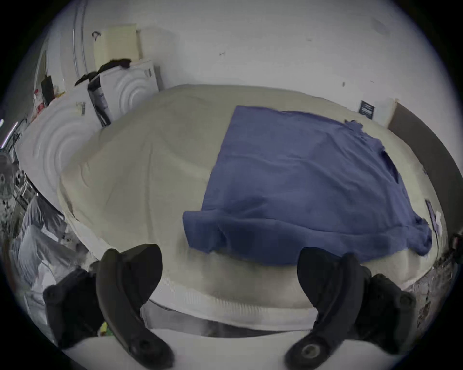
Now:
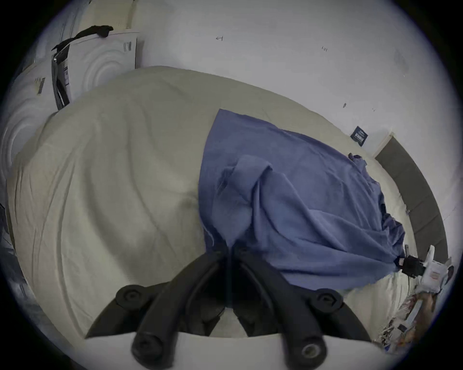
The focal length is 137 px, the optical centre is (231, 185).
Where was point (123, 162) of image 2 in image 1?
[187, 136]
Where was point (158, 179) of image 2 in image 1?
[209, 138]
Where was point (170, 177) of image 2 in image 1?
[215, 137]
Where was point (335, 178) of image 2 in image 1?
[321, 131]
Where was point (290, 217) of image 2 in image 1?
[282, 145]
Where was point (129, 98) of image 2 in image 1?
[171, 109]
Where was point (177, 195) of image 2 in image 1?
[221, 142]
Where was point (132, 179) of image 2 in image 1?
[195, 140]
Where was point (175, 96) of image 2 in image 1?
[204, 104]
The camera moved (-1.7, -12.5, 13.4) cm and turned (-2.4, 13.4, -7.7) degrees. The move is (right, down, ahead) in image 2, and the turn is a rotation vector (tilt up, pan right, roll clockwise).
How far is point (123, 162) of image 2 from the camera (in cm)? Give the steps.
Same point in image 1: (187, 136)
Lens distortion: too large to triangulate
Estimated depth ~ 14.4 cm
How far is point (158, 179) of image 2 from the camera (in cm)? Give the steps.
Same point in image 1: (209, 138)
Lens distortion: too large to triangulate
Estimated depth ~ 14.6 cm
